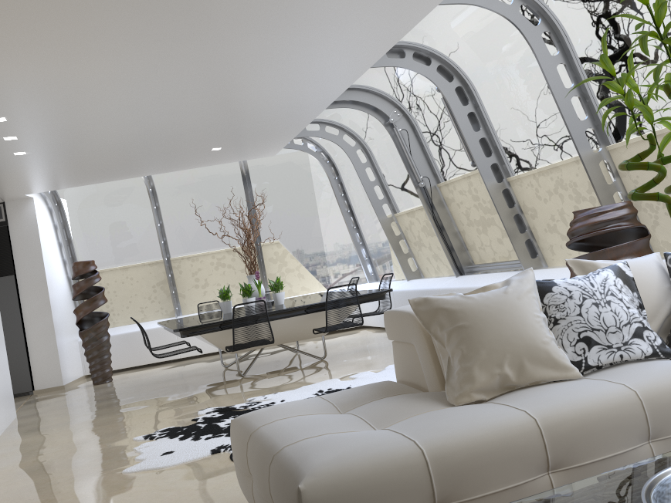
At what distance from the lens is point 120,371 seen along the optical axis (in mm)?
11443

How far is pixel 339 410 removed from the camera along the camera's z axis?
3.22 meters

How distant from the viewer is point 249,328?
7.66 m

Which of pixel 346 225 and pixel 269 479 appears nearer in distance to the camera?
pixel 269 479

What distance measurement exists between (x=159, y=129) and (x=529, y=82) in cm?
386

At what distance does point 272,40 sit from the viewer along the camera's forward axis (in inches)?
205

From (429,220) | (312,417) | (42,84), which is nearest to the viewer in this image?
(312,417)

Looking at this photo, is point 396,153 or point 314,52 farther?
point 396,153

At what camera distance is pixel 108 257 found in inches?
454

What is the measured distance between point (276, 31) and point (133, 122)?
2.51 m

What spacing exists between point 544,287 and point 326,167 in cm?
837

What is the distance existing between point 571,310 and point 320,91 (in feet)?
14.8

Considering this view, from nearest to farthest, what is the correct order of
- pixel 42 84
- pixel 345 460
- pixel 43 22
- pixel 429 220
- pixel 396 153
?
pixel 345 460 < pixel 43 22 < pixel 42 84 < pixel 429 220 < pixel 396 153

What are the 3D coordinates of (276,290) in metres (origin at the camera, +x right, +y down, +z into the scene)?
(-0.76, 0.50, 8.73)

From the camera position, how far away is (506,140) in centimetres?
704

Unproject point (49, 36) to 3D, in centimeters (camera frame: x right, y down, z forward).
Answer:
(-185, -139, 444)

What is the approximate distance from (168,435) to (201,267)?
249 inches

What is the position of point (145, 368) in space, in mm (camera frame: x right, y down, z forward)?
(-3101, 1910, 11229)

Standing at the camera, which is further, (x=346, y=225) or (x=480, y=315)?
(x=346, y=225)

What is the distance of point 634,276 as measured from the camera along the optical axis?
3327 millimetres

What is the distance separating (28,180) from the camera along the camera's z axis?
354 inches

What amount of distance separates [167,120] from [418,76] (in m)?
2.79

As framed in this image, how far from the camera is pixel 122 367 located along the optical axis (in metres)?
11.3
